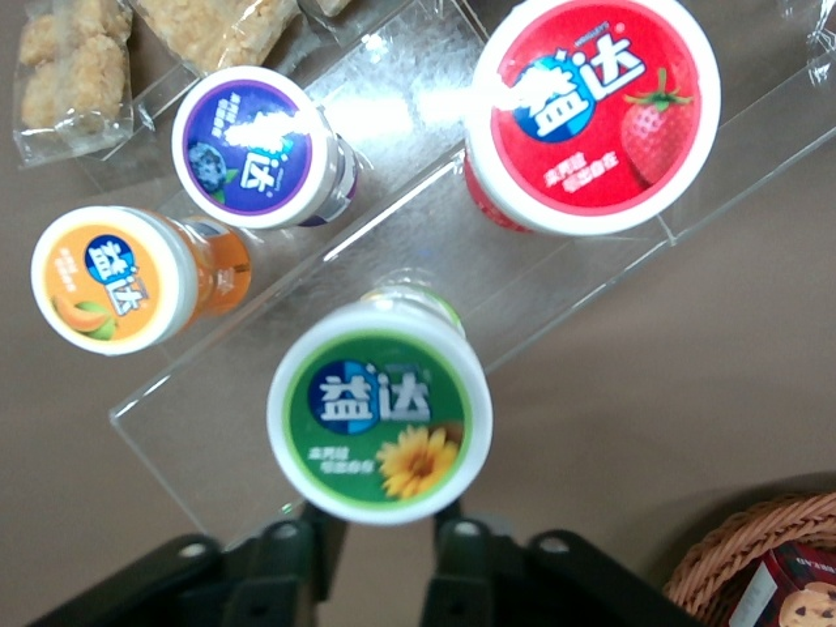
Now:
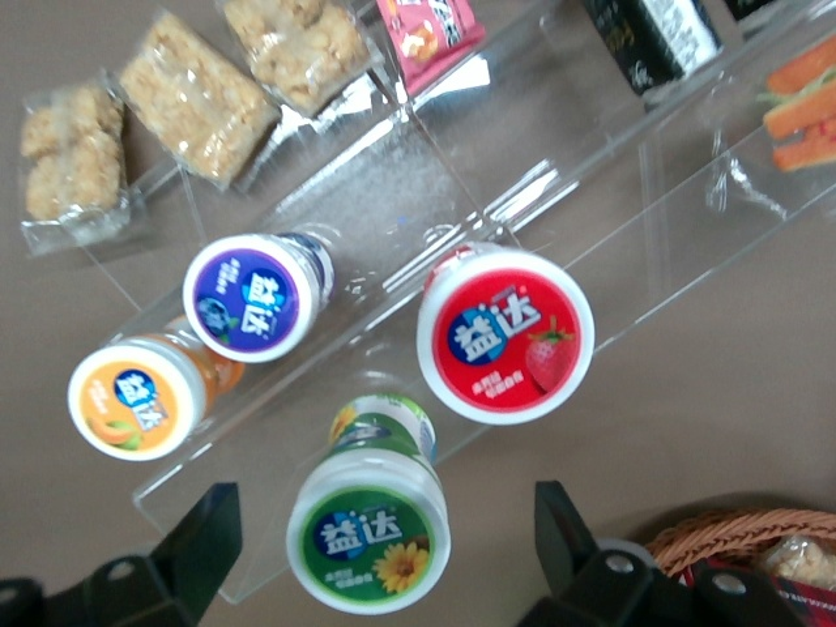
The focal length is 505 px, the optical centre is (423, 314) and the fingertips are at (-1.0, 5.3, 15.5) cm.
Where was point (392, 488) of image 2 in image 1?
[430, 344]
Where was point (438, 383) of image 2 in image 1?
[498, 175]
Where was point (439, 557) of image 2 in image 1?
[474, 449]
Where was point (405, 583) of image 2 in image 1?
[415, 487]
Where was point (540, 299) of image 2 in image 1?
[643, 43]
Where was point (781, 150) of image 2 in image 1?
out of view
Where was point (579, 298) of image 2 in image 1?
[700, 42]
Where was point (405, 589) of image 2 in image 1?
[413, 497]
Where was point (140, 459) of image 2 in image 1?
[114, 352]
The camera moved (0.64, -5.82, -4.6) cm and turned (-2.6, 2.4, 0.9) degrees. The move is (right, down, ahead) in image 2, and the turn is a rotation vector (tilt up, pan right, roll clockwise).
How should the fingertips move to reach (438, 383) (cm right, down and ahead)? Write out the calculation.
Match in image 1: (498, 175)
Lens distortion: small
Corrected for the turn = (498, 175) rotated by (2.6, -2.4, -0.9) degrees = (475, 150)
Disparity in y = 150 - 383 = -233 px
Pixels from centre = 150 - 314 = -164 px
Depth = (focal length · move down - pixels from centre · move ahead) / disparity = (505 · (-5.82) - (-164) · (-4.6)) / (-233) = (-2939.1 - 754.4) / (-233) = -3693.5 / (-233) = 15.9 cm
Right of the camera = (x - centre x) · depth / focal length = (438 - 423) · 15.9 / 505 = 0.5 cm
Down from the camera = (y - centre y) · depth / focal length = (383 - 314) · 15.9 / 505 = 2.2 cm
From the fingertips = (right, down, depth) - fingertips = (0.5, 2.2, 15.9) - (-1.0, 5.3, 15.5) = (1.5, -3.1, 0.4) cm
Between the fingers? no
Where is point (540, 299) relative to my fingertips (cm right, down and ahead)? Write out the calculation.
Match in image 1: (643, 43)
Lens distortion: small
Corrected for the turn = (643, 43) rotated by (2.6, -2.4, -0.9) degrees = (619, 14)
Disparity in y = 14 - 299 = -285 px
Pixels from centre = 14 - 314 = -300 px
Depth = (focal length · move down - pixels from centre · move ahead) / disparity = (505 · (-5.82) - (-300) · (-4.6)) / (-285) = (-2939.1 - 1380) / (-285) = -4319.1 / (-285) = 15.2 cm
Right of the camera = (x - centre x) · depth / focal length = (540 - 423) · 15.2 / 505 = 3.5 cm
Down from the camera = (y - centre y) · depth / focal length = (299 - 314) · 15.2 / 505 = -0.5 cm
From the fingertips = (right, down, depth) - fingertips = (3.5, -0.5, 15.2) - (-1.0, 5.3, 15.5) = (4.5, -5.8, -0.3) cm
Between the fingers? no
